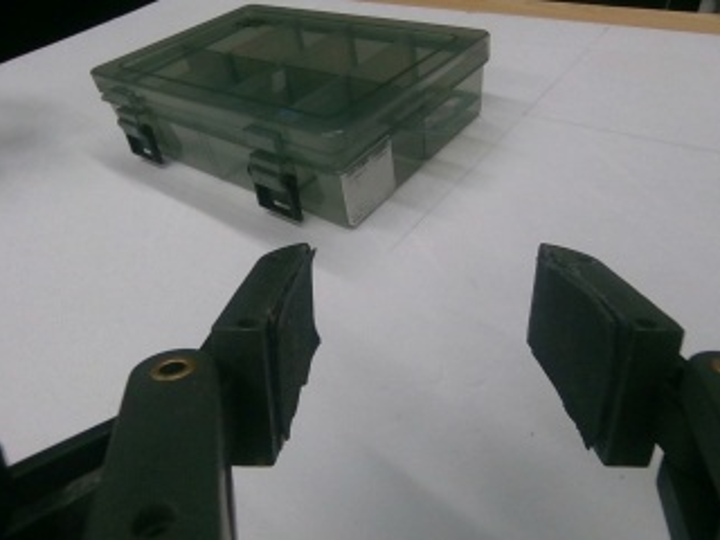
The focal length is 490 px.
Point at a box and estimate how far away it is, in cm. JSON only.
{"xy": [221, 106], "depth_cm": 22.7}
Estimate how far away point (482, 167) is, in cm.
25.2
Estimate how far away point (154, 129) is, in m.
0.279
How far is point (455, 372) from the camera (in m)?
0.167
